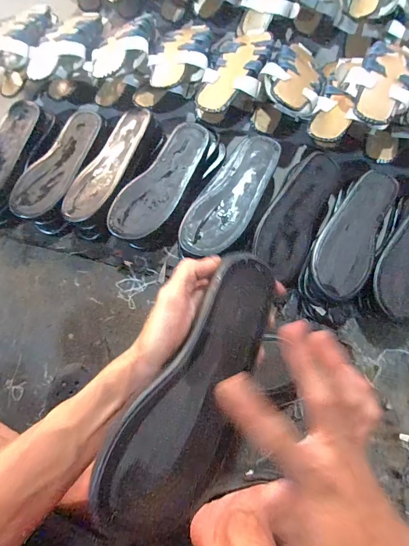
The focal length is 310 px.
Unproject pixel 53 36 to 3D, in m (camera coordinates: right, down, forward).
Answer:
(-0.306, -0.478, 0.629)

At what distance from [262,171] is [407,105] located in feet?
0.870

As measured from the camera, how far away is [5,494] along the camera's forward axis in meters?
0.248

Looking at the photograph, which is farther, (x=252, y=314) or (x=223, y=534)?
(x=223, y=534)

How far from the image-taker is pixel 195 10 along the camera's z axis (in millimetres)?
695

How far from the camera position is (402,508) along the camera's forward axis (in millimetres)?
488

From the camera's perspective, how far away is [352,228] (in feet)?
1.752

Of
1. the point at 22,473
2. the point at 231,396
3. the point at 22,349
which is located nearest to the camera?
the point at 231,396

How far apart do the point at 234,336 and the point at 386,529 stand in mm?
168

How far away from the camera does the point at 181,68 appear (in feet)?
1.925

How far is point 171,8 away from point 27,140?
17.49 inches

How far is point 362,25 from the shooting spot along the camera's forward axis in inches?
26.34

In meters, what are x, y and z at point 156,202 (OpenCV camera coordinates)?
(-0.082, -0.120, 0.529)

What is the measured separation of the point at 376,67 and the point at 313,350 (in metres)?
0.547

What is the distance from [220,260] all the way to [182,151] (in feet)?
1.097

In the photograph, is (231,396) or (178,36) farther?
(178,36)

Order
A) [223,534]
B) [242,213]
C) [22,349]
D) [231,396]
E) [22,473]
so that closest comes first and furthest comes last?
[231,396]
[22,473]
[223,534]
[242,213]
[22,349]

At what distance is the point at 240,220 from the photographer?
51.7 centimetres

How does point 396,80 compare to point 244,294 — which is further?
point 396,80

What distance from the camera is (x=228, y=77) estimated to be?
0.566 metres

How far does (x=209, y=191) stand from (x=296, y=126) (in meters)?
0.271

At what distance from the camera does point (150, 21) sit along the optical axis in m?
0.644

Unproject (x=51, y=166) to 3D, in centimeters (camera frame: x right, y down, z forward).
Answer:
(-29.0, -20.3, 59.0)
